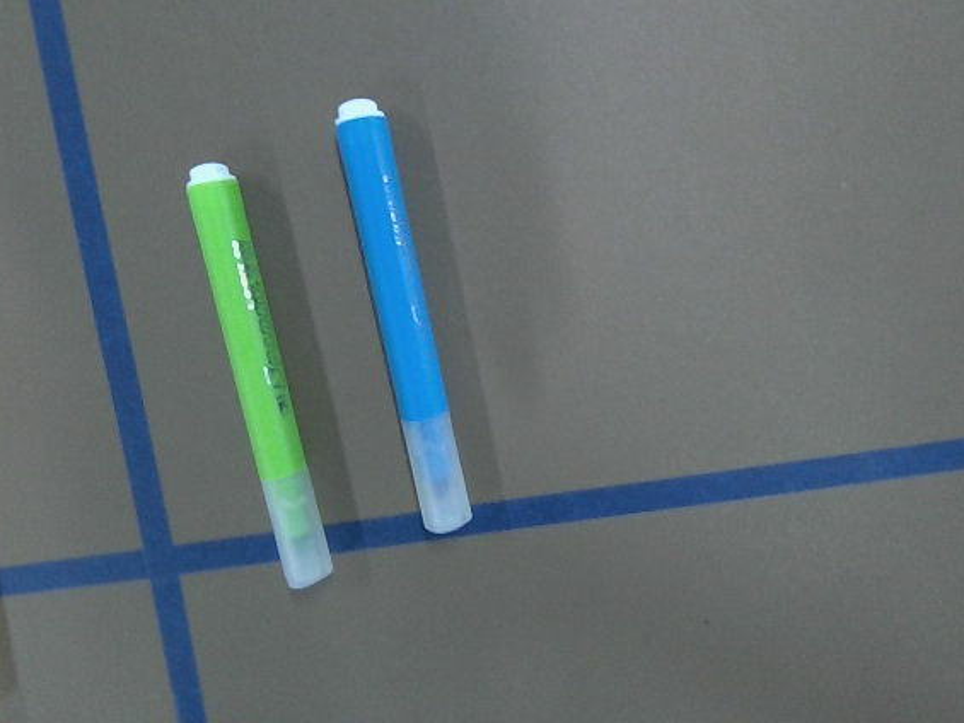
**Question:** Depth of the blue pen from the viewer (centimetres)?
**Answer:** 24.0 cm.

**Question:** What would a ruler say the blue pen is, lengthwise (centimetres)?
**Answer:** 13.7 cm.

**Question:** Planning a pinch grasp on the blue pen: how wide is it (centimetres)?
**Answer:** 1.6 cm.

